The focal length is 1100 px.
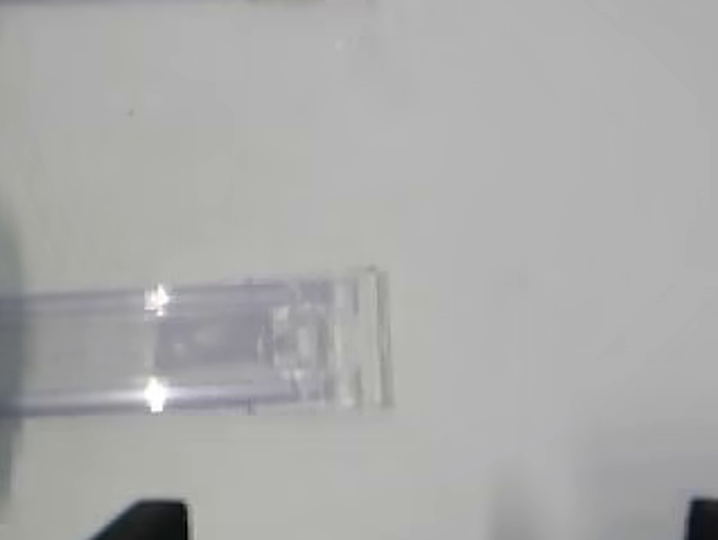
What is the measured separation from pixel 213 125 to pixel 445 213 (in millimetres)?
71

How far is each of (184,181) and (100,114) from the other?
0.106 ft

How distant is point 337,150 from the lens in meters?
0.32

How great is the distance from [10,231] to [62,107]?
0.128ft

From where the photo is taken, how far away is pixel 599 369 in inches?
11.49

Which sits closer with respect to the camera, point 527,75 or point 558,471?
point 558,471

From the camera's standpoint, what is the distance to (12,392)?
30.0cm

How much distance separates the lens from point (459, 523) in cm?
28.2

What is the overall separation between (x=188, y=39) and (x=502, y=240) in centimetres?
10.9

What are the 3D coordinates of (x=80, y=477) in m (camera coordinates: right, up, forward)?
(-0.073, -0.054, 0.292)

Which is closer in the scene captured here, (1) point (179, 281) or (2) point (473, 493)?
(2) point (473, 493)

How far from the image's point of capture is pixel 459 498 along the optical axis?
0.930 ft

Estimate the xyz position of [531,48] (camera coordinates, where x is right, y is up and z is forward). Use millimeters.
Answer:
(50, 64, 322)

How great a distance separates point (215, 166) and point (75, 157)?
3.9cm

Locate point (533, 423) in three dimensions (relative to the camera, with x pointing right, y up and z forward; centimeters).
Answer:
(4.6, -4.1, 28.8)

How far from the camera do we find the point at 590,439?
0.939ft

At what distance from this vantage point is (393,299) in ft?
0.99

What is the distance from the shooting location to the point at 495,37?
1.064ft

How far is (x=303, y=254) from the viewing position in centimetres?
30.7

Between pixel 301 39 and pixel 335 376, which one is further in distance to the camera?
pixel 301 39

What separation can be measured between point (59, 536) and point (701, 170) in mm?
199
